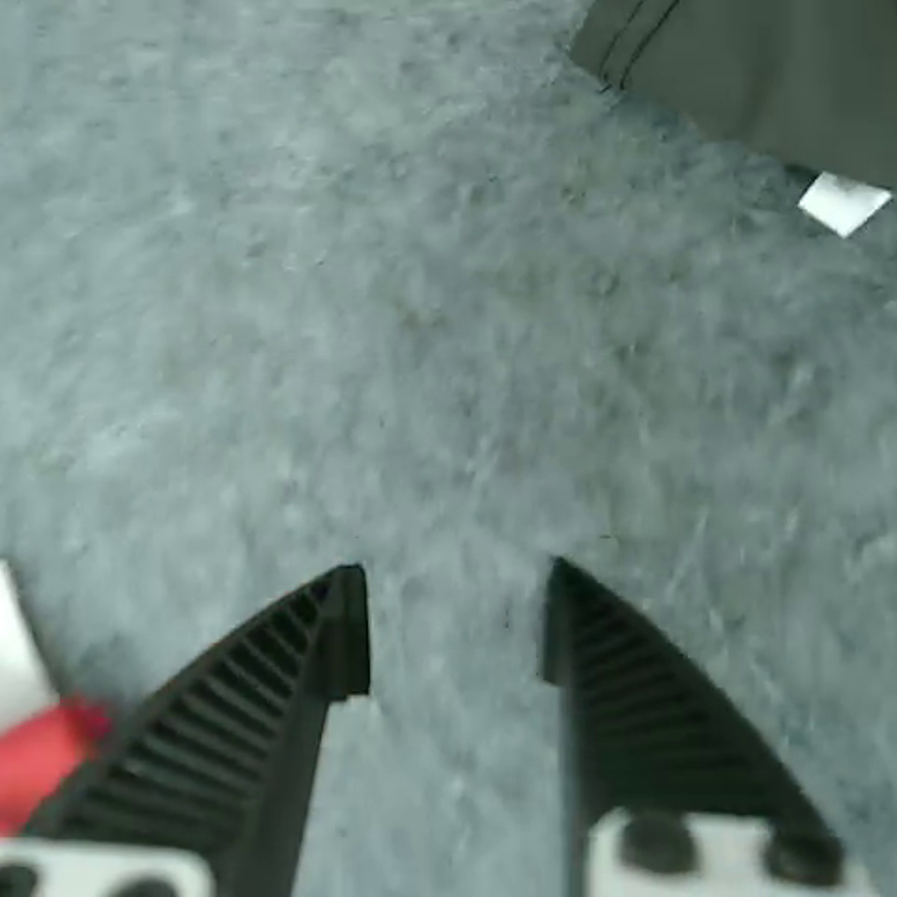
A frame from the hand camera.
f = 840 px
object width the small white tag	1.7 cm
depth of the small white tag	22.2 cm
